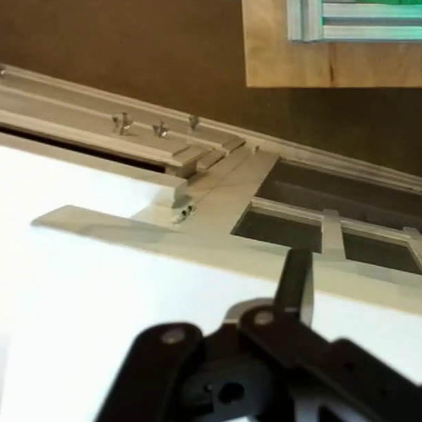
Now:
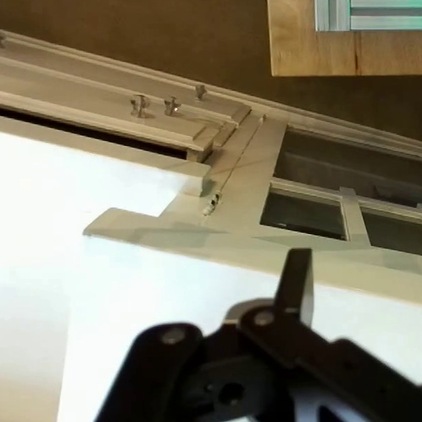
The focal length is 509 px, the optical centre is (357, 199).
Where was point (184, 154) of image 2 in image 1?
[162, 169]
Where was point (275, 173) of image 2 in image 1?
[258, 194]
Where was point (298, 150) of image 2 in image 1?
[288, 179]
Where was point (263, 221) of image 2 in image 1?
[234, 232]
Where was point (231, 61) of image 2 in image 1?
[227, 96]
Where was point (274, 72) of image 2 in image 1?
[249, 83]
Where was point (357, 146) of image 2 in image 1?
[350, 178]
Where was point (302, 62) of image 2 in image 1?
[277, 74]
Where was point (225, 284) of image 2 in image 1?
[178, 282]
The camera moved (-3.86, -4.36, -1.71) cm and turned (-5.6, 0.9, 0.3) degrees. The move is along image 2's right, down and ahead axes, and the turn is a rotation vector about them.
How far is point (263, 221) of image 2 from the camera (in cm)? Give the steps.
In image 1: (234, 232)
Lens distortion: small
Without the rotation = (234, 232) rotated by (5.6, -0.9, -0.3) degrees = (226, 183)
Disparity in y = 183 - 221 = -38 px
Pixels from centre = 183 - 199 = -16 px
Depth = (focal length * move down - pixels from centre * move ahead) / disparity = (509 * (-4.36) - (-16) * (-1.71)) / (-38) = (-2219.24 - 27.36) / (-38) = -2246.6 / (-38) = 59.1 cm
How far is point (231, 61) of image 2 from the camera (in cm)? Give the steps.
In image 1: (227, 96)
Lens distortion: small
Without the rotation = (227, 96) rotated by (5.6, -0.9, -0.3) degrees = (214, 43)
Disparity in y = 43 - 61 = -18 px
Pixels from centre = 43 - 199 = -156 px
Depth = (focal length * move down - pixels from centre * move ahead) / disparity = (509 * (-4.36) - (-156) * (-1.71)) / (-18) = (-2219.24 - 266.76) / (-18) = -2486 / (-18) = 138.1 cm
